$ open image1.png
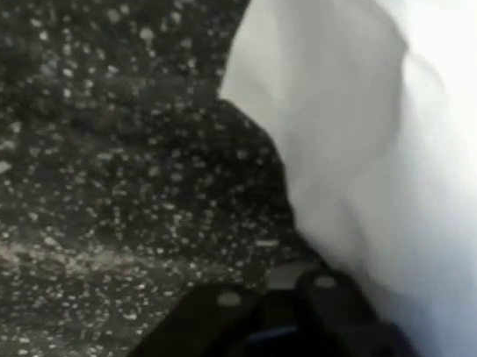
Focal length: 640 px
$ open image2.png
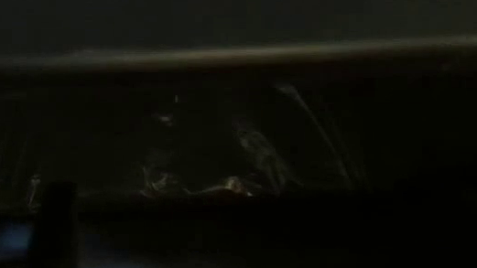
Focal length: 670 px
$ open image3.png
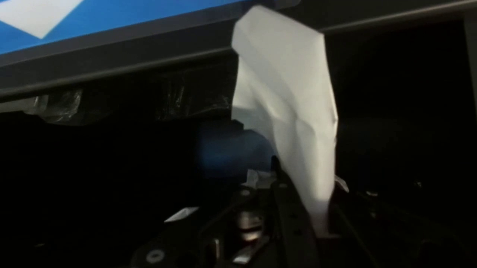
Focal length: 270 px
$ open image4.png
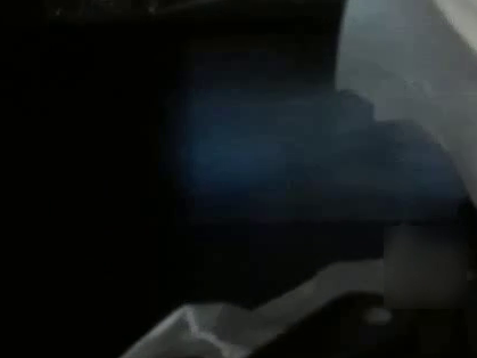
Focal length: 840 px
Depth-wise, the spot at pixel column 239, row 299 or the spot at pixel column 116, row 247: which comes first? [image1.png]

Between the spot at pixel column 239, row 299 and the spot at pixel column 116, row 247, the one that comes first in depth is the spot at pixel column 239, row 299.

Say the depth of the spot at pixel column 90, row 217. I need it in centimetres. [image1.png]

The spot at pixel column 90, row 217 appears at a camera distance of 18.6 centimetres.

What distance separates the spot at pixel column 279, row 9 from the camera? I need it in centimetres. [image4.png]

The photo places the spot at pixel column 279, row 9 at a depth of 51.0 centimetres.

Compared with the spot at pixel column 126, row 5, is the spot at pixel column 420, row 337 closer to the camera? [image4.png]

yes

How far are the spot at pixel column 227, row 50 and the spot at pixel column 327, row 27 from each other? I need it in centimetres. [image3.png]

The distance from the spot at pixel column 227, row 50 to the spot at pixel column 327, row 27 is 4.7 centimetres.

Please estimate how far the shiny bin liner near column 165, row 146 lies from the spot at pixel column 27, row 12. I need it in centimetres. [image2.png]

The segment joining the shiny bin liner near column 165, row 146 and the spot at pixel column 27, row 12 has a length of 40.1 centimetres.

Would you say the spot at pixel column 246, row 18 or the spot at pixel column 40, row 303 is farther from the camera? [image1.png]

Between the spot at pixel column 246, row 18 and the spot at pixel column 40, row 303, the one lying at greater depth is the spot at pixel column 40, row 303.

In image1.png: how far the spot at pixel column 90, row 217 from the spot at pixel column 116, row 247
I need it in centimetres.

The vector from the spot at pixel column 90, row 217 to the spot at pixel column 116, row 247 has a length of 1.4 centimetres.

